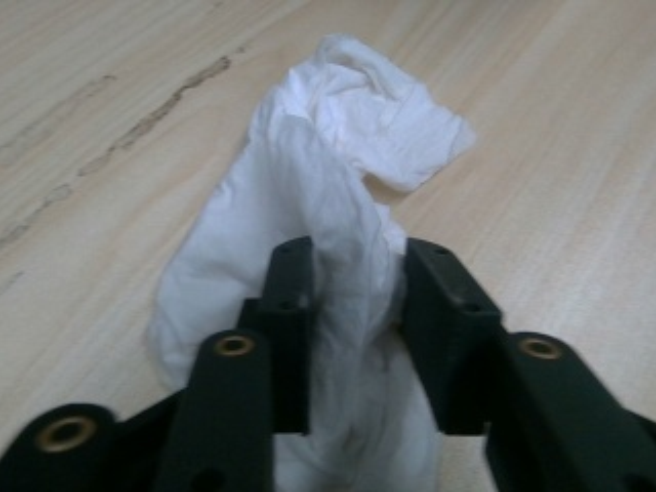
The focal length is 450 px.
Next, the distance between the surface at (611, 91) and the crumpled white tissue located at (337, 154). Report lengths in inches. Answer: 4.2 inches
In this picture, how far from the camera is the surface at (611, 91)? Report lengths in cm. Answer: 14.9 centimetres
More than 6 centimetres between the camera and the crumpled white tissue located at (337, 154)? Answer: yes
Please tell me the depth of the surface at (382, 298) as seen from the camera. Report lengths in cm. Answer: 9.3 centimetres
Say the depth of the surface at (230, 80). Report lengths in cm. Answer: 14.5 centimetres
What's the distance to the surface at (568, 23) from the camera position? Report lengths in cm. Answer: 16.3 centimetres
